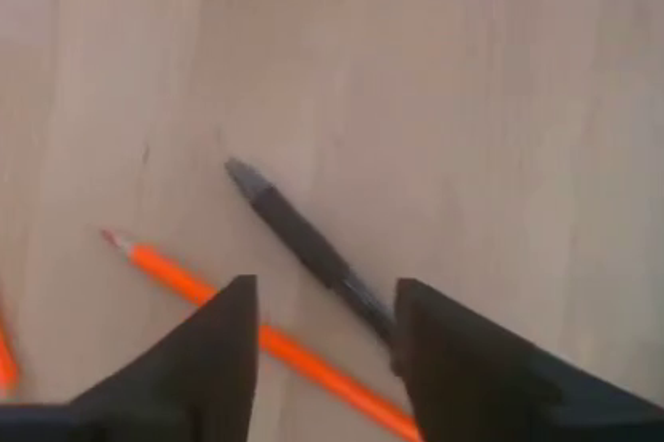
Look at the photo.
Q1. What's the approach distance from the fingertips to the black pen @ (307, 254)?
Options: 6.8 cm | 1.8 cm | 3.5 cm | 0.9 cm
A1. 6.8 cm

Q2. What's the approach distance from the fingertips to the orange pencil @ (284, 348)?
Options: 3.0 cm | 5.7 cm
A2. 5.7 cm

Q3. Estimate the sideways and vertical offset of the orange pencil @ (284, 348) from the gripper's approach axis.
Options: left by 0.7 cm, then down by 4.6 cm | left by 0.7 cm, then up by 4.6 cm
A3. left by 0.7 cm, then down by 4.6 cm

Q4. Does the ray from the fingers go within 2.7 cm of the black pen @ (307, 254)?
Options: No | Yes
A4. Yes

